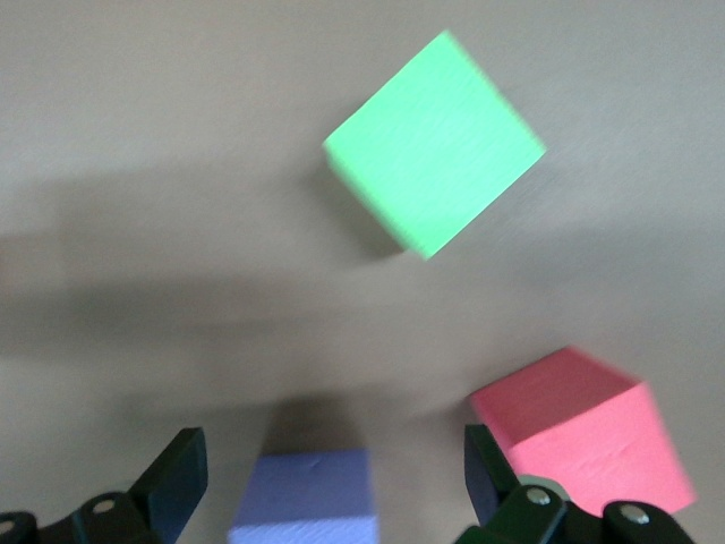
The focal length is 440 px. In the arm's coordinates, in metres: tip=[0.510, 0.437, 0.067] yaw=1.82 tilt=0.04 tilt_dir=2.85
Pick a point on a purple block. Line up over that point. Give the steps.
Purple block: pixel (305, 495)
Spot straight below the gripper: (340, 375)
Gap right in the image ≈ -0.015 m
Gap up in the image ≈ -0.044 m
Image right, in the arm's axes = (cos(yaw), sin(yaw)) = (cos(1.82), sin(1.82)) = (-0.247, 0.969)
Image up, in the arm's axes = (-sin(yaw), cos(yaw)) = (-0.969, -0.247)
Move = gap right × image right + gap up × image up = -0.015 × (-0.247, 0.969) + (-0.044) × (-0.969, -0.247) = (0.046, -0.004) m
New position = tip + move = (0.510, 0.437) + (0.046, -0.004) = (0.556, 0.433) m
Distance to move = √(0.046² + (-0.004)²) = 0.046 m
Already lined up (within 0.02 m)? 0.046 ≥ 0.02, so no
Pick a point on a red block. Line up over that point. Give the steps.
Red block: pixel (583, 435)
Spot straight below the gripper: (340, 375)
Gap right in the image ≈ 0.103 m
Gap up in the image ≈ -0.010 m
Image right, in the arm's axes = (cos(yaw), sin(yaw)) = (cos(1.82), sin(1.82)) = (-0.247, 0.969)
Image up, in the arm's axes = (-sin(yaw), cos(yaw)) = (-0.969, -0.247)
Move = gap right × image right + gap up × image up = 0.103 × (-0.247, 0.969) + (-0.010) × (-0.969, -0.247) = (-0.016, 0.102) m
New position = tip + move = (0.510, 0.437) + (-0.016, 0.102) = (0.494, 0.539) m
Distance to move = √((-0.016)² + 0.102²) = 0.103 m
Already lined up (within 0.02 m)? 0.103 ≥ 0.02, so no
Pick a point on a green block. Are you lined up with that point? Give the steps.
Green block: pixel (435, 143)
Spot straight below the gripper: (340, 375)
Gap right in the image ≈ 0.039 m
Gap up in the image ≈ 0.108 m
Image right, in the arm's axes = (cos(yaw), sin(yaw)) = (cos(1.82), sin(1.82)) = (-0.247, 0.969)
Image up, in the arm's axes = (-sin(yaw), cos(yaw)) = (-0.969, -0.247)
Move = gap right × image right + gap up × image up = 0.039 × (-0.247, 0.969) + 0.108 × (-0.969, -0.247) = (-0.114, 0.011) m
New position = tip + move = (0.510, 0.437) + (-0.114, 0.011) = (0.396, 0.448) m
Distance to move = √((-0.114)² + 0.011²) = 0.115 m
Lined up (within 0.02 m)? 0.115 ≥ 0.02, so no
